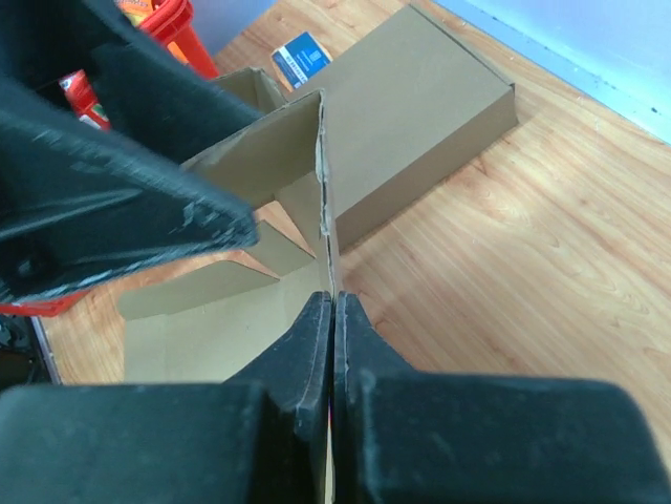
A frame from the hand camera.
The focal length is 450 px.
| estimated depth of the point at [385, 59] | 51.8 centimeters. |
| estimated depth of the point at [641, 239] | 42.2 centimeters. |
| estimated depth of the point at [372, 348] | 9.6 centimeters. |
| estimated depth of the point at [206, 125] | 18.5 centimeters. |
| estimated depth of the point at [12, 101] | 11.5 centimeters. |
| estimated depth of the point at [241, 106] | 18.0 centimeters. |
